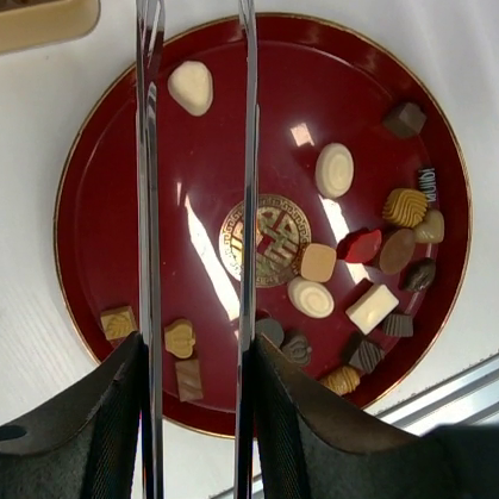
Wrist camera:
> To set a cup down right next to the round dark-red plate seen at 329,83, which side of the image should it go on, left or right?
Right.
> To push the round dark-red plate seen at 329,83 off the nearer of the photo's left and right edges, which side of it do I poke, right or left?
Left.
